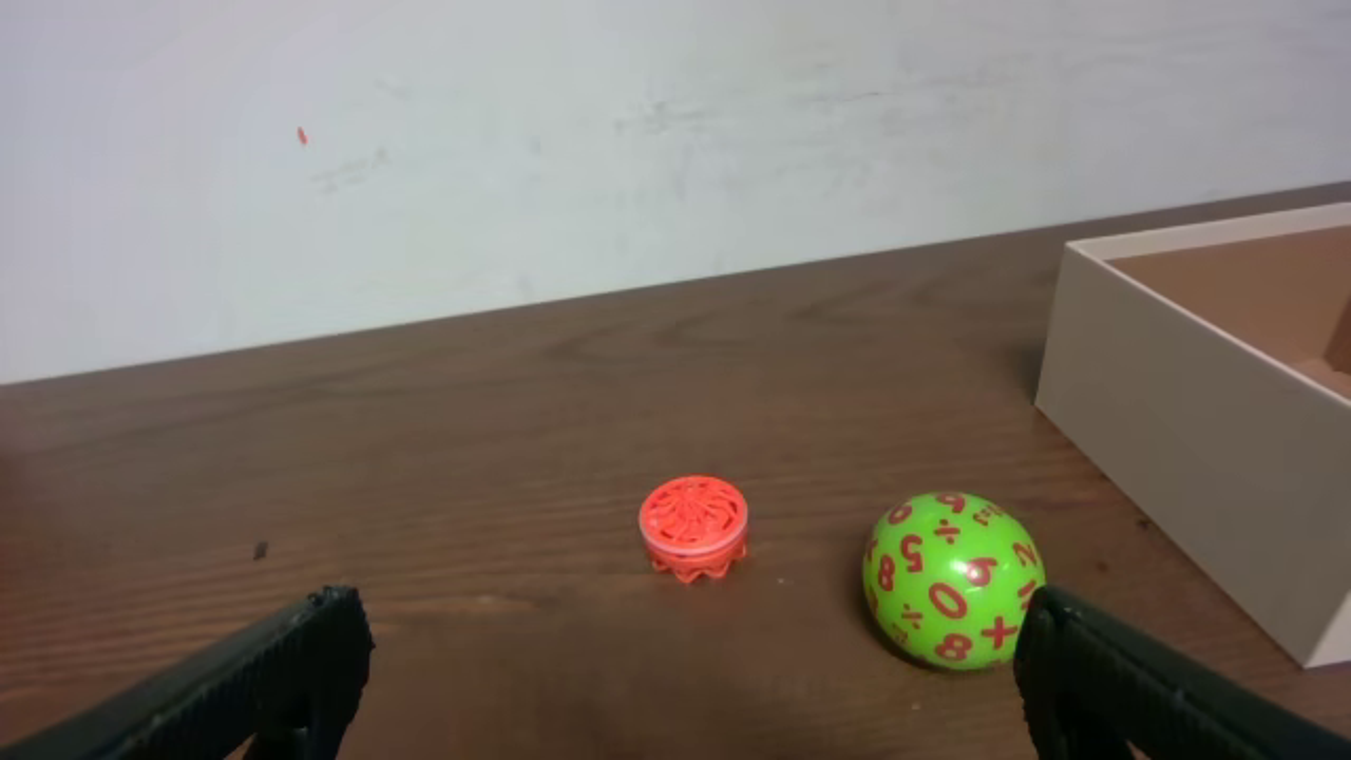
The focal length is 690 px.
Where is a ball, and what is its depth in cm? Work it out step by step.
Location: (955, 571)
Edge pixels: (914, 655), (983, 498)
Size in pixels = sqrt((983 - 914)**2 + (655 - 498)**2) = 171 px
Actual size ~ 6.2 cm
Distance = focal length * actual size / size in pixels = 690 * 6.2 / 171 = 25.0 cm
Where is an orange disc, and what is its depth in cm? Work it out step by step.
Location: (691, 516)
Edge pixels: (640, 528), (746, 528)
Size in pixels = 746 - 640 = 106 px
Actual size ~ 4.9 cm
Distance = focal length * actual size / size in pixels = 690 * 4.9 / 106 = 31.9 cm
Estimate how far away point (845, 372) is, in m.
0.458
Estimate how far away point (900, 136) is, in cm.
56.9
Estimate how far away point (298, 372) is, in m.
0.544
